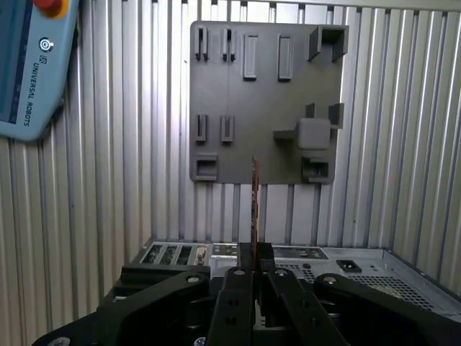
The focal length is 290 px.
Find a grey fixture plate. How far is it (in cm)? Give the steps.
Pixel: (266, 79)
Edges: (264, 183), (269, 24)
Size in the image = √((269 − 264)² + (183 − 24)²) = 159 px
Real size ≈ 21.3 cm
Depth = focal length × real size ÷ size in the image = 290 × 21.3 ÷ 159 = 38.8 cm
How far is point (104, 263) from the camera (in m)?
0.418
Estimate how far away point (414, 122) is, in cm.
40.3
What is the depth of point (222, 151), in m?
0.395
